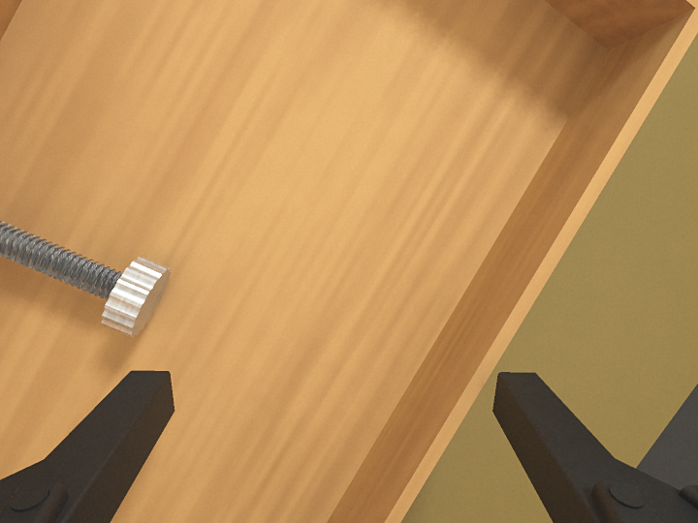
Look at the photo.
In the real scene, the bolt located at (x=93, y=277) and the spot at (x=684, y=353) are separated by seven inches, point to point.
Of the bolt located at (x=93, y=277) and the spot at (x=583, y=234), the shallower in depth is the bolt located at (x=93, y=277).
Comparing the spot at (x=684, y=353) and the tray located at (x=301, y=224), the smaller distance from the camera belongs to the tray located at (x=301, y=224).
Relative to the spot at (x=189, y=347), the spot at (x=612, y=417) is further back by one inch.
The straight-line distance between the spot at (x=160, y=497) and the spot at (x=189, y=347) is two inches.
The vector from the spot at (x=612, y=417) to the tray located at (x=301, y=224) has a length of five inches.
